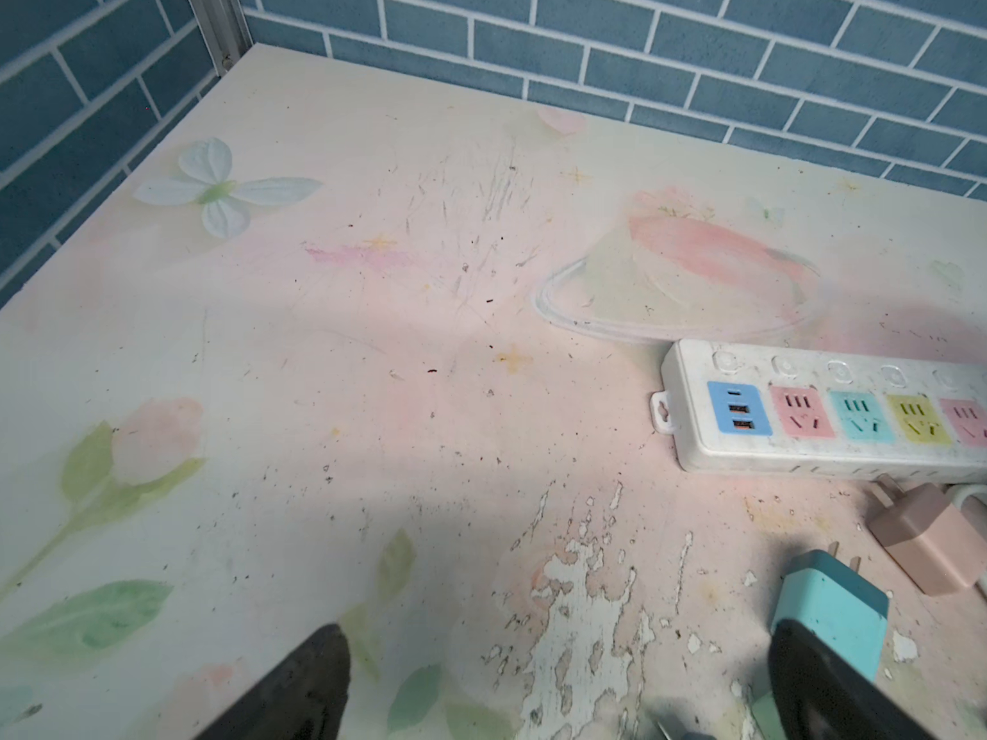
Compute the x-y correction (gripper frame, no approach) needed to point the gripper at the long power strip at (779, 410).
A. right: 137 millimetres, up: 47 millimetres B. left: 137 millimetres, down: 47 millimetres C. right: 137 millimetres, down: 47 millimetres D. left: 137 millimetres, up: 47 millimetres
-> C
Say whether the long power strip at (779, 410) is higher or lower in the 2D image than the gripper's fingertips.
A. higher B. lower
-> A
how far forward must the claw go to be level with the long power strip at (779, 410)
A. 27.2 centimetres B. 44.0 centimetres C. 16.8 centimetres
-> C
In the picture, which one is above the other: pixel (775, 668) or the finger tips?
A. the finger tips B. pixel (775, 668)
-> A
